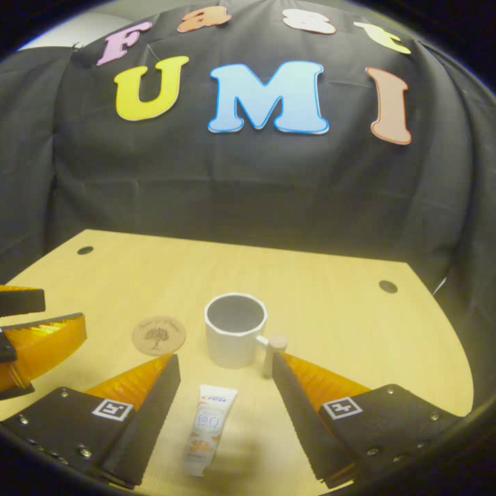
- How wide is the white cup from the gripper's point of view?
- 6.2 cm
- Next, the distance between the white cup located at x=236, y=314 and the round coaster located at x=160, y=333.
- 13.0 cm
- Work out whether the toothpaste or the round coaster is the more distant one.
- the round coaster
